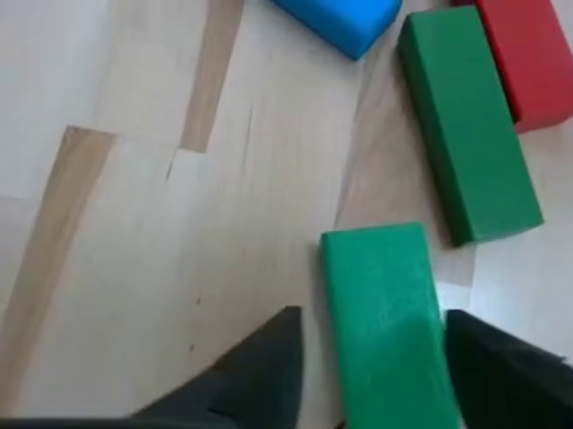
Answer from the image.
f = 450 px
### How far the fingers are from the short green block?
1.3 cm.

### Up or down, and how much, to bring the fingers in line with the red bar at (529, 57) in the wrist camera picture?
Up by 6.3 cm.

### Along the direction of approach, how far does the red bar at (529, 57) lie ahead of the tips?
5.4 cm.

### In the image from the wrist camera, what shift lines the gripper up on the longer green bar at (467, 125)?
Right by 2.7 cm; up by 4.4 cm.

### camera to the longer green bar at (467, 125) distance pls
13.3 cm.

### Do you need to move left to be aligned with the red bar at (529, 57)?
No.

